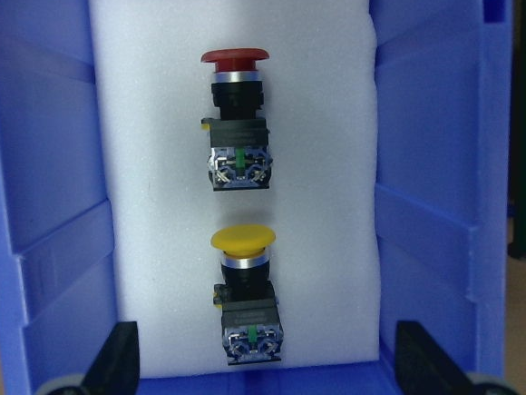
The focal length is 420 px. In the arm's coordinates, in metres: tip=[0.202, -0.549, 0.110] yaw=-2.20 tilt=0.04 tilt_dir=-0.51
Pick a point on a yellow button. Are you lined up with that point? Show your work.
Yellow button: at (238, 241)
Where the gripper would land: (261, 265)
Offset right in the image ≈ -0.013 m
Offset up in the image ≈ 0.016 m
Image right, in the arm's axes = (cos(yaw), sin(yaw)) = (cos(-2.20), sin(-2.20)) = (-0.589, -0.808)
Image up, in the arm's axes = (-sin(yaw), cos(yaw)) = (0.808, -0.589)
Move = offset right · image right + offset up · image up = -0.013 · (-0.589, -0.808) + 0.016 · (0.808, -0.589) = (0.021, 0.001) m
Target = tip + move = (0.202, -0.549) + (0.021, 0.001) = (0.223, -0.548) m
Distance to move = √(0.021² + 0.001²) = 0.021 m
Lined up (within 0.02 m)? 0.021 ≥ 0.02, so no
